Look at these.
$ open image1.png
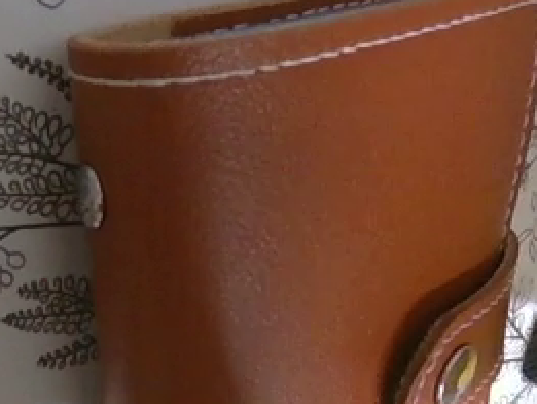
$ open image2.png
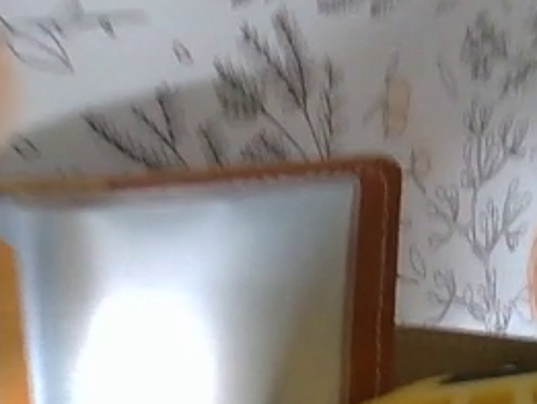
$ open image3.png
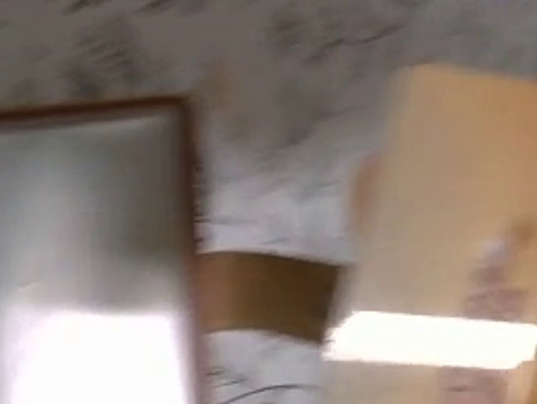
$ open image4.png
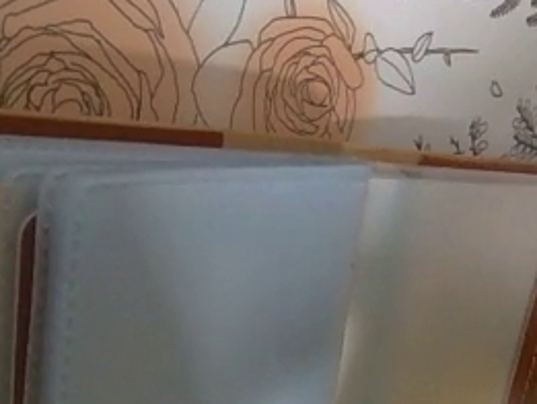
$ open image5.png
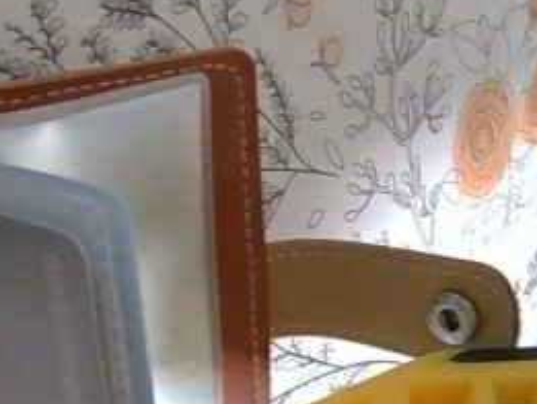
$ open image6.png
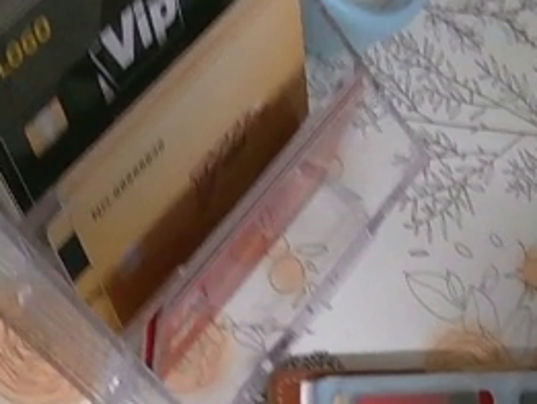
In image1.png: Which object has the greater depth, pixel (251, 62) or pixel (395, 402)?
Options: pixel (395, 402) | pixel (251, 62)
pixel (395, 402)
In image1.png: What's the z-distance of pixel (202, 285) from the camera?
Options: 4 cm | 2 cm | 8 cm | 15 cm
8 cm
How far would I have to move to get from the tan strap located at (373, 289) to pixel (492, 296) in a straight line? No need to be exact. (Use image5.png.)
2 cm
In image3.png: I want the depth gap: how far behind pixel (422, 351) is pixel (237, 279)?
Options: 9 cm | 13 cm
9 cm
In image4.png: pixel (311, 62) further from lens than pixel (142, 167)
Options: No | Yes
Yes
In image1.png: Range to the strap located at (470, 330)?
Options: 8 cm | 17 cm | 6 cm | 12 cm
12 cm
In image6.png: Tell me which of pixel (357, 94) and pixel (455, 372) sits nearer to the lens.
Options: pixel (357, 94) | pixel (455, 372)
pixel (357, 94)
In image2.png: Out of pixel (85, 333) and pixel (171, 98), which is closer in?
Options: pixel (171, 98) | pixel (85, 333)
pixel (85, 333)
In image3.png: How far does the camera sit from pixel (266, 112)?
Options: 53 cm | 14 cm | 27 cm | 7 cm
27 cm
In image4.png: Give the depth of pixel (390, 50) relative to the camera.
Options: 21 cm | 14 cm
14 cm
